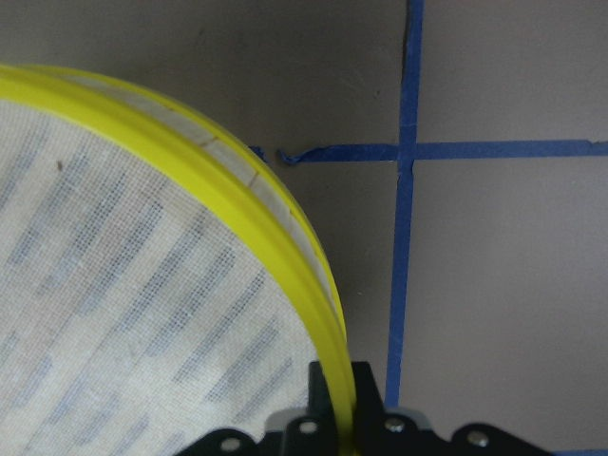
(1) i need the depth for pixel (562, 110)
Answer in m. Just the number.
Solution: 0.252
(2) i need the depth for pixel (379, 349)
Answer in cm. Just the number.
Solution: 30.3
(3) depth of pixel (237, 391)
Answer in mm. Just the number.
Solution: 164
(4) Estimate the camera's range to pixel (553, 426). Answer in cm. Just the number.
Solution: 32.9
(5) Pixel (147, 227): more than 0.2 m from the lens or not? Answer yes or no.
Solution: No
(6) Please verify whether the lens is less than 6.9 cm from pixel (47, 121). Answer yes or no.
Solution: No
